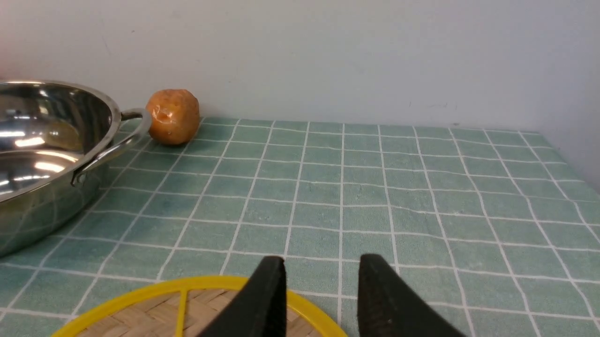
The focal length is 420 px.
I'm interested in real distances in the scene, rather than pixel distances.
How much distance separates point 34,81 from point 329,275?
0.372m

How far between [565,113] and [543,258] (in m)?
0.269

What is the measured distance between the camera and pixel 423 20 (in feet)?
1.567

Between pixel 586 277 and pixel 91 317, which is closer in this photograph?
pixel 91 317

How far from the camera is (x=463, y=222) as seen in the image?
14.82 inches

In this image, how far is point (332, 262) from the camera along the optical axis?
32.8 cm

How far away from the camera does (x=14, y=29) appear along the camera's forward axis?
0.529 metres

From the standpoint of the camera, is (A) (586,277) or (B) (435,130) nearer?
(A) (586,277)

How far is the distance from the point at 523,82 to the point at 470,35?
3.51 inches

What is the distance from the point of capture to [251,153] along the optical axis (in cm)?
48.4

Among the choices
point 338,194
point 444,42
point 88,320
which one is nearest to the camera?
point 88,320

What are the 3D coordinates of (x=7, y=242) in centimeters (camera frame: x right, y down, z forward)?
(-21.3, 4.7, 30.1)

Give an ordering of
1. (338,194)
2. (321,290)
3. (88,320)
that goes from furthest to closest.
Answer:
1. (338,194)
2. (321,290)
3. (88,320)

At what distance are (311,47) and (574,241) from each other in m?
0.337

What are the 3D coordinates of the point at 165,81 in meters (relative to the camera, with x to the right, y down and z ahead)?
(-0.185, -0.123, 0.551)

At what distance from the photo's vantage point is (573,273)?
12.69 inches

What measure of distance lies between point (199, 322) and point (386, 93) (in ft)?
1.227

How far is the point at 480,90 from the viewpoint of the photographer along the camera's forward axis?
51.9cm

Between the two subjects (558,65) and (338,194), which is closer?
(338,194)

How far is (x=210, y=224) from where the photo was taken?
0.369 meters

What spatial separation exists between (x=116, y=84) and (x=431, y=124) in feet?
1.359

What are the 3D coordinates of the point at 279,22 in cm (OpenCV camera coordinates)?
(-3.4, -17.9, 49.5)

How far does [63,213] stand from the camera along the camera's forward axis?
13.16 inches
